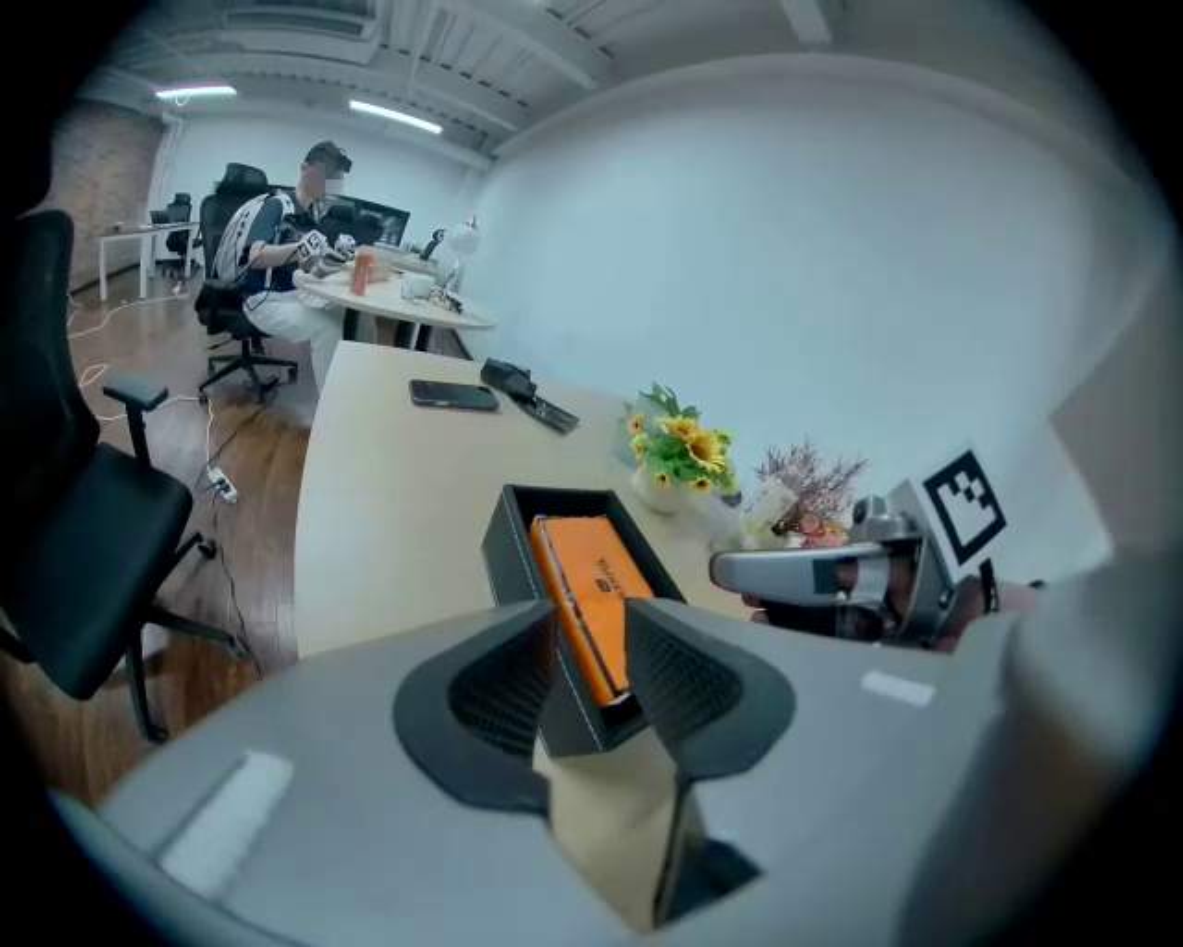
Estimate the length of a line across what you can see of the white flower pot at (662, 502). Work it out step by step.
Physical size ≈ 10.7 cm
Opposite edges: (631, 478), (681, 504)
Size in the image = √((681 − 631)² + (504 − 478)²) = 56 px
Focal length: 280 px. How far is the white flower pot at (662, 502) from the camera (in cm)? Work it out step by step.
Distance = focal length × physical size / size in the image = 280 × 10.7 / 56 = 53.5 cm
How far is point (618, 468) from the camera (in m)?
0.576
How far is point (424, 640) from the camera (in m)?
0.068
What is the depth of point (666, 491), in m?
0.482
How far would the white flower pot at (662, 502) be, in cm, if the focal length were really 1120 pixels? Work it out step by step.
Distance = focal length × physical size / size in the image = 1120 × 10.7 / 56 = 214.0 cm
